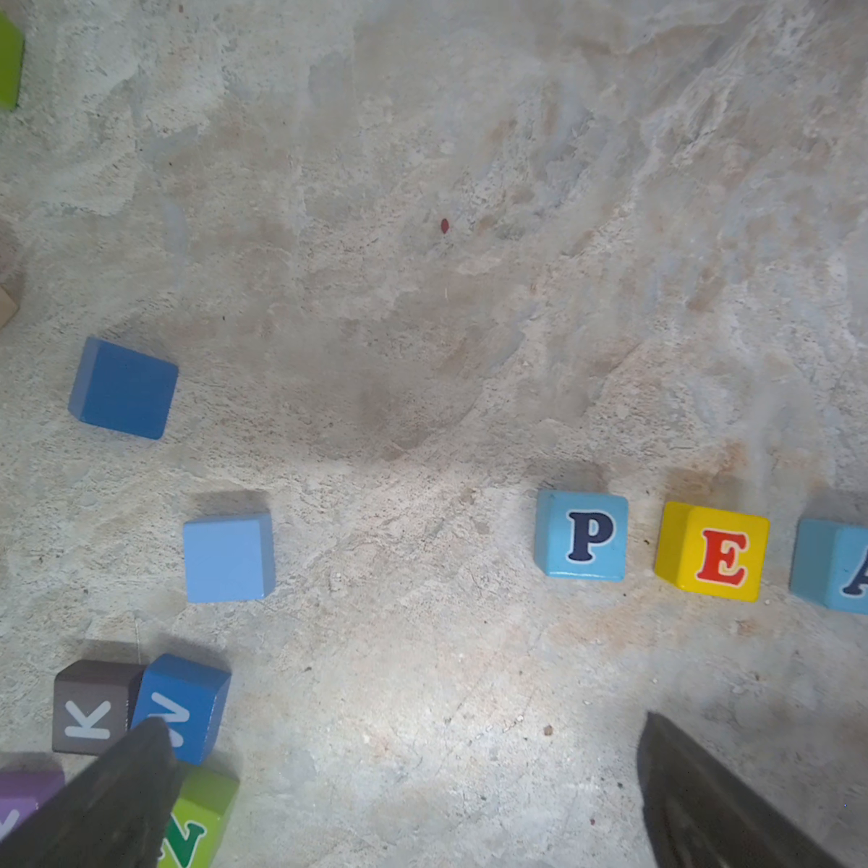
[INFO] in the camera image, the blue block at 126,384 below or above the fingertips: Above
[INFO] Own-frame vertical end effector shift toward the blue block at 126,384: Up
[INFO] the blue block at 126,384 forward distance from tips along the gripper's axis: 112mm
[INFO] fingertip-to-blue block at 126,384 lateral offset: 107mm to the left
